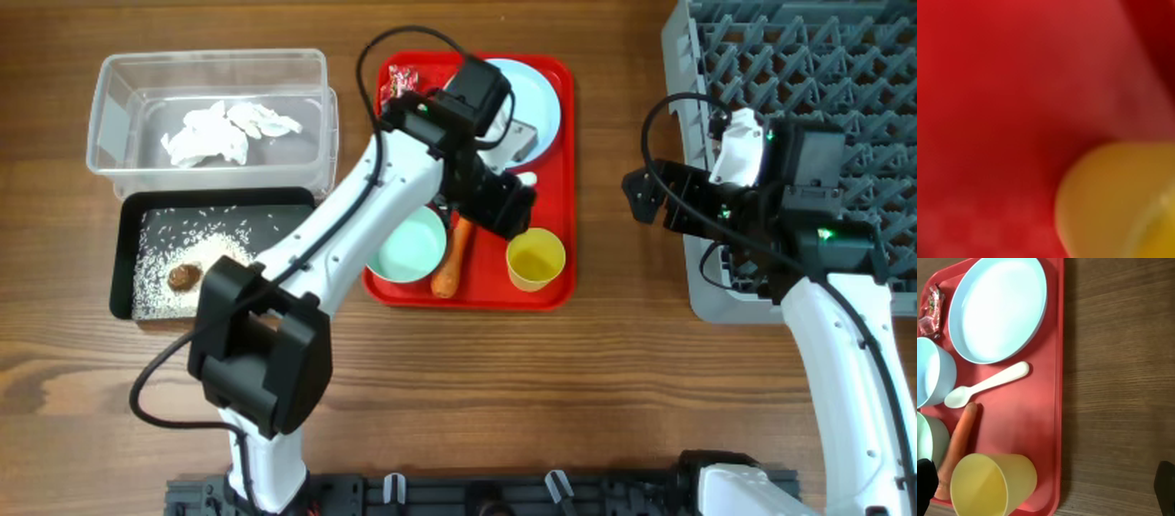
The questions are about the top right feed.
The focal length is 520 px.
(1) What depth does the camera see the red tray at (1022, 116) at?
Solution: about 8.1 in
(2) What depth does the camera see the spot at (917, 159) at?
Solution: about 7.7 in
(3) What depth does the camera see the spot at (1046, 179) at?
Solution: about 8.4 in
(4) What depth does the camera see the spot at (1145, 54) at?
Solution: about 8.6 in
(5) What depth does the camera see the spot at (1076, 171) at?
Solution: about 8.2 in
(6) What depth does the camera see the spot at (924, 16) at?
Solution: about 7.5 in
